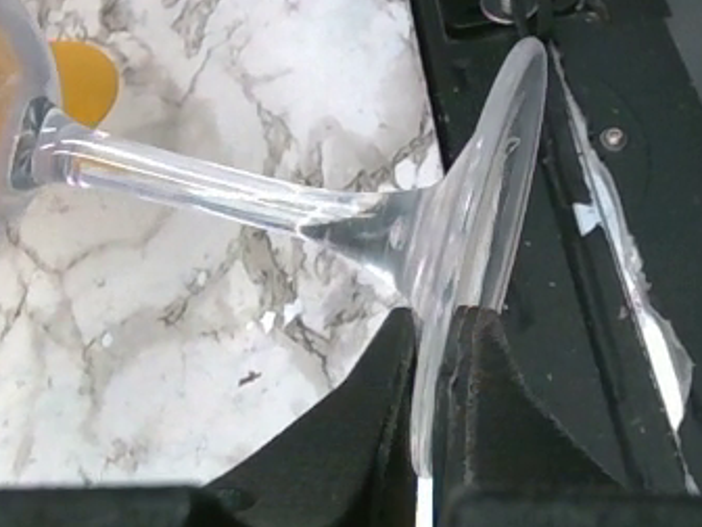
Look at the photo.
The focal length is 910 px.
Input: Is the separation between the surface at (456, 410) and the camera under 200mm? Reply YES or NO.
Output: YES
Input: How much farther into the scene does the surface at (700, 130) lie than the surface at (477, 523)?
Output: 363mm
Input: I need to know: is the surface at (281, 291) over 200mm from the camera? Reply YES or NO.
Output: YES
Input: Which is farther from the spot the photo was taken from, the surface at (443, 358) or the surface at (402, 159)?
Output: the surface at (402, 159)
Input: How far is the surface at (377, 425) from where the picture was taken?
Output: 95mm
Input: Next, the distance between the surface at (456, 410) and the surface at (281, 291).
Output: 299mm
Input: Distance, the surface at (477, 523) to the surface at (377, 425)?
Output: 62mm
